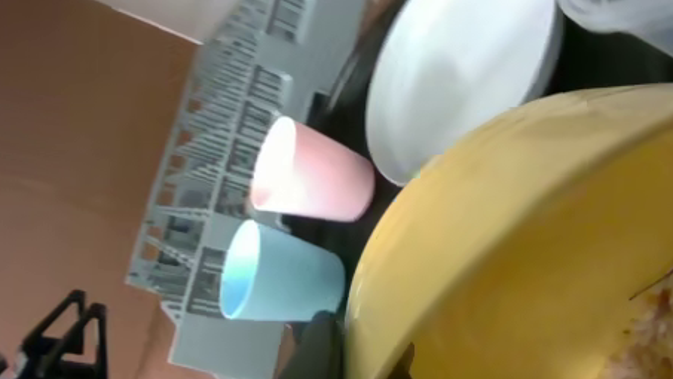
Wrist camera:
Quick one: depth of the spot at pixel [75, 198]?
Answer:
40.3 inches.
Quick one: depth of the spot at pixel [296, 167]?
Answer:
14.1 inches.
Quick one: depth of the spot at pixel [89, 0]?
Answer:
40.6 inches.
Quick one: depth of the spot at pixel [436, 121]?
Answer:
13.9 inches.
Quick one: depth of the spot at pixel [266, 107]?
Answer:
19.5 inches.
Quick one: depth of the spot at pixel [654, 189]?
Answer:
4.3 inches.
